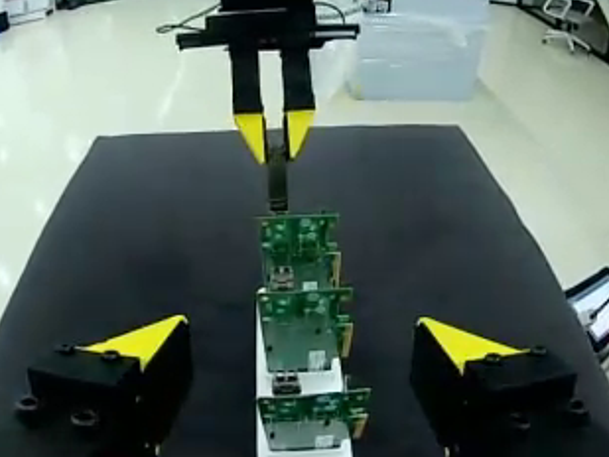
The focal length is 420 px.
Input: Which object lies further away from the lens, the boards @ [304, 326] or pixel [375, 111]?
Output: pixel [375, 111]
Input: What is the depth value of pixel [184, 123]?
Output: 2278 mm
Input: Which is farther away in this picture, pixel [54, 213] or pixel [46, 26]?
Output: pixel [46, 26]
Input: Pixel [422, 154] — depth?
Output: 676 mm
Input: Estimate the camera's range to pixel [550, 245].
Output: 1582 mm
